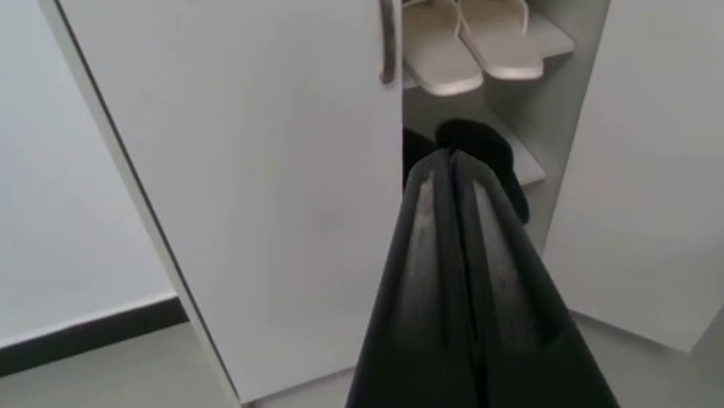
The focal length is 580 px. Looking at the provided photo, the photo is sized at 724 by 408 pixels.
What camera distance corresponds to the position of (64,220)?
0.825m

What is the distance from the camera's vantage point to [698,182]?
0.618m

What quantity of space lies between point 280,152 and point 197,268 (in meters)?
0.148

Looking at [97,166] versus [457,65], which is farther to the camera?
[97,166]

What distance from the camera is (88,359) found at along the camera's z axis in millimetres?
993

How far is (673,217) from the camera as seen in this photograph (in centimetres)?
66.3

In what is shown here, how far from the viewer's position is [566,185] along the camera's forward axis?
2.310 ft

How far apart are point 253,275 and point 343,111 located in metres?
0.208

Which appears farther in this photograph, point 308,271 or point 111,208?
point 111,208

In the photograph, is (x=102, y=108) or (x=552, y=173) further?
(x=552, y=173)

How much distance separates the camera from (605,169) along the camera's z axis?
0.661 meters

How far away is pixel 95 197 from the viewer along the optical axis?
0.815m

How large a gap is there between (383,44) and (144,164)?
0.699ft

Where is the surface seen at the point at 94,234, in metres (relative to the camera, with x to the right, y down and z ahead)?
(-0.380, 0.043, 0.856)

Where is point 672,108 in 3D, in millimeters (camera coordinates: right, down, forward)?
(321, -99, 576)

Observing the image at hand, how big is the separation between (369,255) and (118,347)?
0.571 meters

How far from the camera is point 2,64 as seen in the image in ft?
2.183

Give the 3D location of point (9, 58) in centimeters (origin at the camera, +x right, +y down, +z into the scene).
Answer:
(-38.6, -16.0, 66.3)

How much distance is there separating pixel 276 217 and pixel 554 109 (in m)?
0.366

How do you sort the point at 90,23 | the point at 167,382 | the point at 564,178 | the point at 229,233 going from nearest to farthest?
the point at 90,23
the point at 229,233
the point at 564,178
the point at 167,382

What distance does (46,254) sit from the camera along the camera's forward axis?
33.69 inches

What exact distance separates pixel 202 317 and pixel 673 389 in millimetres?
759

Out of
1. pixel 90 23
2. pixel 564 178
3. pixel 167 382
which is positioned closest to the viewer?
pixel 90 23
